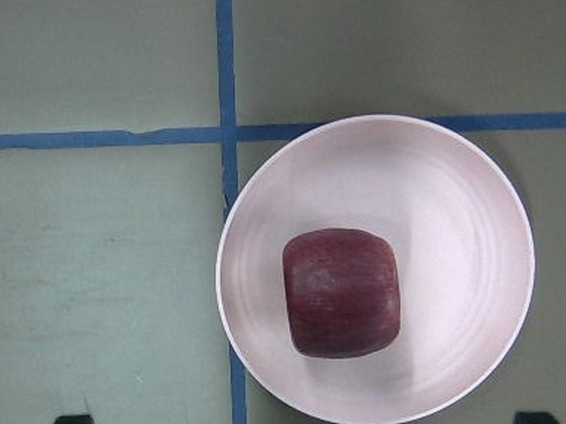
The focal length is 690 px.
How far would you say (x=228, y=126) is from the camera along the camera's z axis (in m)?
0.44

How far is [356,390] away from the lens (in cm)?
45.6

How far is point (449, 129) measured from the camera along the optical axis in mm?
443

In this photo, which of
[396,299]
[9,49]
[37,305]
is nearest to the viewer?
[396,299]

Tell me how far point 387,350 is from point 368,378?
0.90 inches

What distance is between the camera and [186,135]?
43.7 cm

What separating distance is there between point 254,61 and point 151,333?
7.44 inches

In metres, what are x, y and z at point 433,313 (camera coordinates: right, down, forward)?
(0.099, 0.068, 0.458)

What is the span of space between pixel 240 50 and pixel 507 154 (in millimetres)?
180

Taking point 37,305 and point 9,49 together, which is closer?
point 9,49

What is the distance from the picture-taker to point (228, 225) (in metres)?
0.42

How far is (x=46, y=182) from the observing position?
1.433 feet

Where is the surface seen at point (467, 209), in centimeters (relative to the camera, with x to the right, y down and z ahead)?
(11.6, -0.1, 44.3)

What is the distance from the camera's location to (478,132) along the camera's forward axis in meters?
0.44

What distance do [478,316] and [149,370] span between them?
0.725 ft

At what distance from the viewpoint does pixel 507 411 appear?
477 millimetres

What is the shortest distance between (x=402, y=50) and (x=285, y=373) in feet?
0.71

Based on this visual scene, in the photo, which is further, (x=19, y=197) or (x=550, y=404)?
(x=550, y=404)

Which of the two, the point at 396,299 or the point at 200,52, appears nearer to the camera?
the point at 396,299

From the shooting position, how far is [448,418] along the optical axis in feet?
1.56

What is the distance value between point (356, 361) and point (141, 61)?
238 millimetres

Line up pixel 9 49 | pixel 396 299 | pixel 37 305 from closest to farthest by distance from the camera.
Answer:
1. pixel 396 299
2. pixel 9 49
3. pixel 37 305

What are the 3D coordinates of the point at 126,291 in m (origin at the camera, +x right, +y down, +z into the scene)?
(-0.104, 0.053, 0.451)
